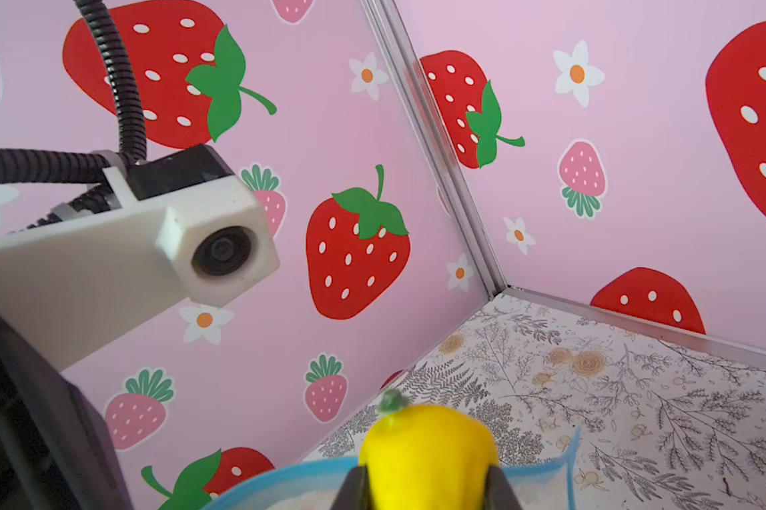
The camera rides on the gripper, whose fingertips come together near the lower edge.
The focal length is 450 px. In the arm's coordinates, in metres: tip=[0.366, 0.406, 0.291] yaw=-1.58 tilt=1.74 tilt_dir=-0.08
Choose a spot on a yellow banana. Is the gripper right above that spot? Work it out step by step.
Yellow banana: pixel (425, 473)
Going straight down, the gripper lands at: (422, 493)
Gap right in the picture ~ 0.005 m
Gap up in the picture ~ -0.009 m (measured in the arm's xy plane; from this camera angle, the point appears above the landing spot)
Picture right, in the arm's axes = (cos(yaw), sin(yaw)) = (cos(-1.58), sin(-1.58)) = (-0.009, -1.000)
Picture up, in the arm's axes = (-sin(yaw), cos(yaw)) = (1.000, -0.009)
Move = gap right * picture right + gap up * picture up = 0.005 * (-0.009, -1.000) + (-0.009) * (1.000, -0.009) = (-0.009, -0.005) m
New position = tip + move = (0.366, 0.406) + (-0.009, -0.005) = (0.357, 0.401) m
Length of the move = sqrt((-0.009)**2 + (-0.005)**2) = 0.010 m
Lined up (within 0.02 m)? 0.010 < 0.02, so yes
